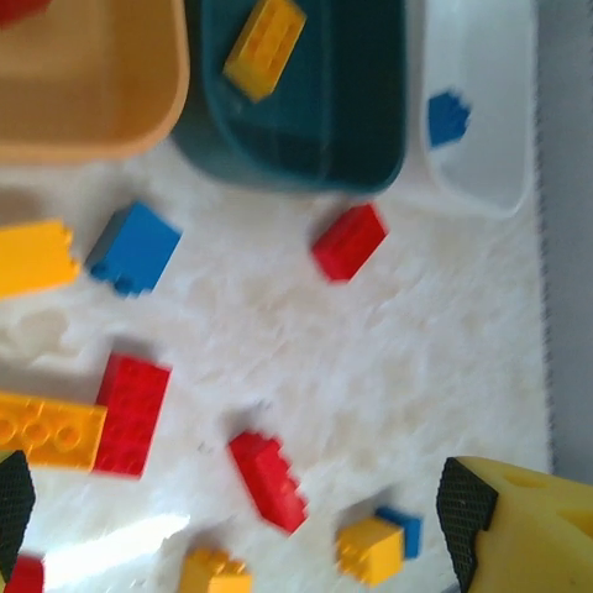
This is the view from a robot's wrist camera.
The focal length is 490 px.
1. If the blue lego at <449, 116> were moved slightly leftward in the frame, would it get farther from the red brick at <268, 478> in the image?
no
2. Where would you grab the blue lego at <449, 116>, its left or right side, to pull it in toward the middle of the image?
left
